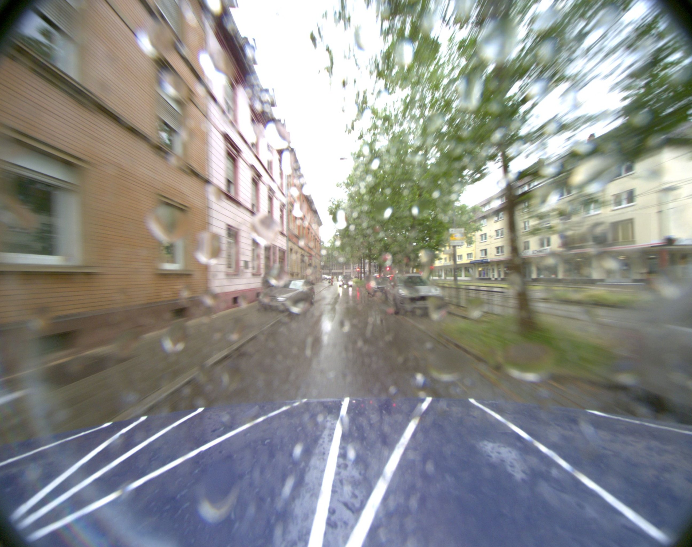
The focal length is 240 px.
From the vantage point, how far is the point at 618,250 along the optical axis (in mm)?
22293

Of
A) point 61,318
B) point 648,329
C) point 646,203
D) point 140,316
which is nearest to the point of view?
point 648,329

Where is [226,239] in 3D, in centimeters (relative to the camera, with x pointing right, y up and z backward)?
(-503, 153, -1011)

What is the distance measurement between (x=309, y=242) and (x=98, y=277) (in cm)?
3048

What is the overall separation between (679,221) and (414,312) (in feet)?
87.5

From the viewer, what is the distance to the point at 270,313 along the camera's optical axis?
32.7 feet

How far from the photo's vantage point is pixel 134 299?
5.51 metres

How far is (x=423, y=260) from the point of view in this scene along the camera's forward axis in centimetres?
1279

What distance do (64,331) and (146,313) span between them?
5.50 feet

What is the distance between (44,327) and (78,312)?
19.6 inches

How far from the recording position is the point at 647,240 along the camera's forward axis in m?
20.1

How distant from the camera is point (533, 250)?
31.0 meters

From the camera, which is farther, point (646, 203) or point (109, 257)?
point (646, 203)

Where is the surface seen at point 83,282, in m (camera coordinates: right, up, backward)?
(-4.80, -0.11, -4.43)

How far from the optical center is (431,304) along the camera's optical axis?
8.48 meters

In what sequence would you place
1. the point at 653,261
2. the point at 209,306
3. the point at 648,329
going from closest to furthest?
the point at 648,329 → the point at 209,306 → the point at 653,261

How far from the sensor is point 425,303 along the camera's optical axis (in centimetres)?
852

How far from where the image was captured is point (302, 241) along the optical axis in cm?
2804

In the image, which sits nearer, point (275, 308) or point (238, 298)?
point (275, 308)

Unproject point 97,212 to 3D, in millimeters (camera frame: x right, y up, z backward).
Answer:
(-4871, 1243, -4727)

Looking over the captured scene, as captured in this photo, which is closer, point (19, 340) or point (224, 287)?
point (19, 340)

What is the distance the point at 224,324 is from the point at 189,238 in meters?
2.91

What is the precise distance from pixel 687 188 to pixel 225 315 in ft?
112
